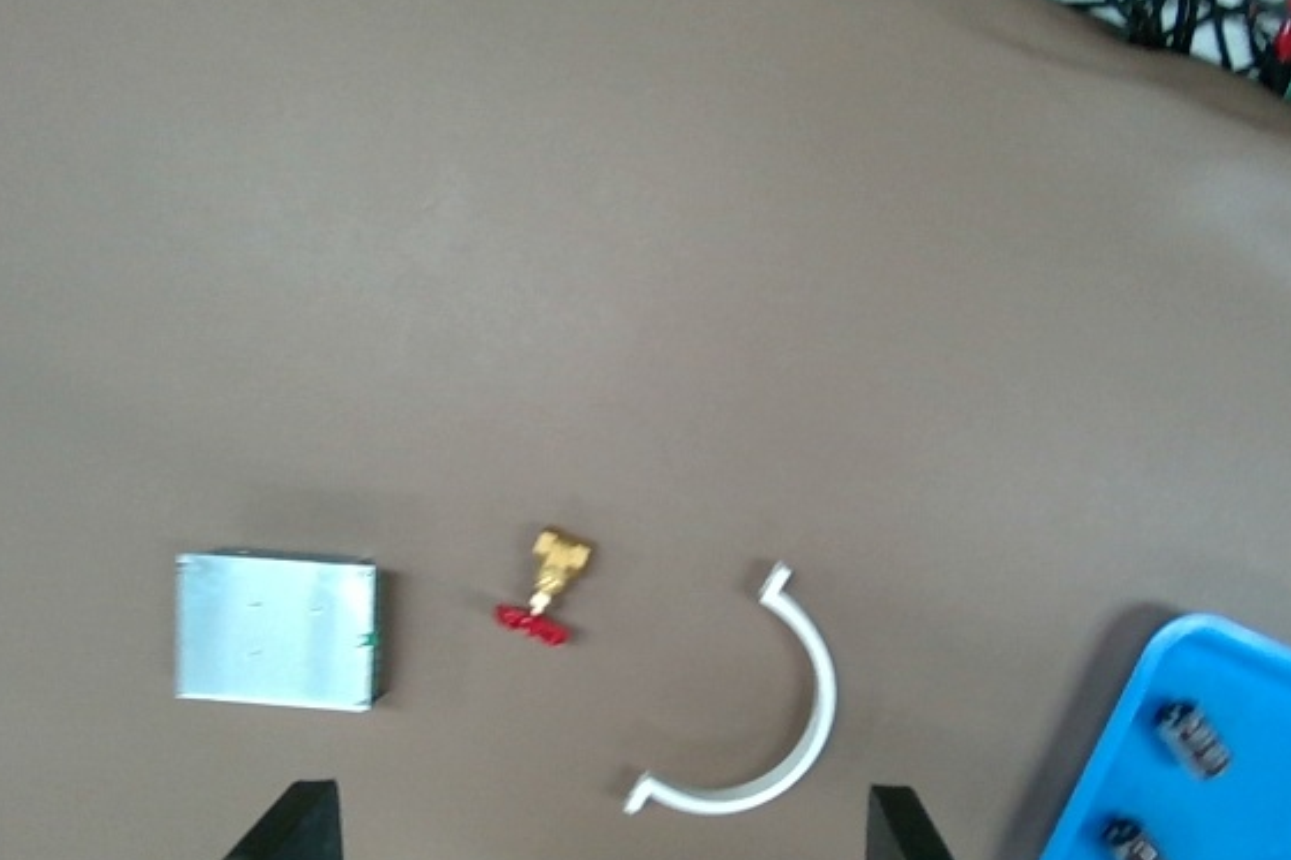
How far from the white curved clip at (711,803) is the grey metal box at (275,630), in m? about 0.316 metres
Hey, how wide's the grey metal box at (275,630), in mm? about 133 millimetres
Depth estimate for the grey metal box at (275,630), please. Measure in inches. about 23.3 inches
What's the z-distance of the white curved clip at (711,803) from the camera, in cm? about 61.3 centimetres
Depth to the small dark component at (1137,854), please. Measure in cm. about 60.4 centimetres
